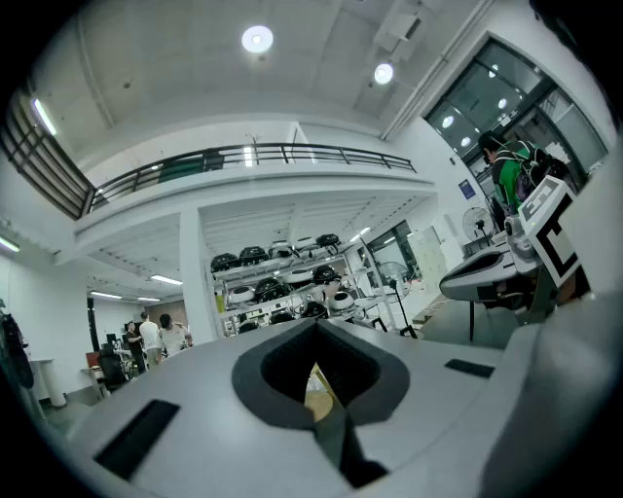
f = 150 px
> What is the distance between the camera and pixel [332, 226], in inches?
158.2
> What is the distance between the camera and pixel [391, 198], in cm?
359.5
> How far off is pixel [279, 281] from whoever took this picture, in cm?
174.9
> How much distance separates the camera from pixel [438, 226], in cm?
337.4
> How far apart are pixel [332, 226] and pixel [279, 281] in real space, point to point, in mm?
2656
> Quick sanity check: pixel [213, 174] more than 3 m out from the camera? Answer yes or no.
No
